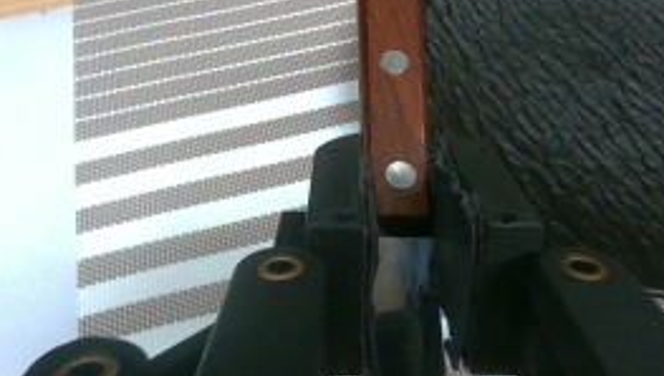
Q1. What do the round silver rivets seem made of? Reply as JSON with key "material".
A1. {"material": "metal"}

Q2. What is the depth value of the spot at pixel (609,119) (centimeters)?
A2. That's 21.9 centimetres.

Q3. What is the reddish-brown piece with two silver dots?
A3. A utensil handle

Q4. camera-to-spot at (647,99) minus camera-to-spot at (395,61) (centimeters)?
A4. Looks like 12.4 centimetres.

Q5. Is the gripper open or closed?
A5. The gripper is partly closed, with an item between its jaws.

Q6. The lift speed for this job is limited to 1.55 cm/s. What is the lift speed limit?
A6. 1.55 cm/s

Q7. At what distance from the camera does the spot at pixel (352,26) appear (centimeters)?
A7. Looks like 26.5 centimetres.

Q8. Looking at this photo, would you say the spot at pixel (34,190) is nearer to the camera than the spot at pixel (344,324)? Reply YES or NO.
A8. NO

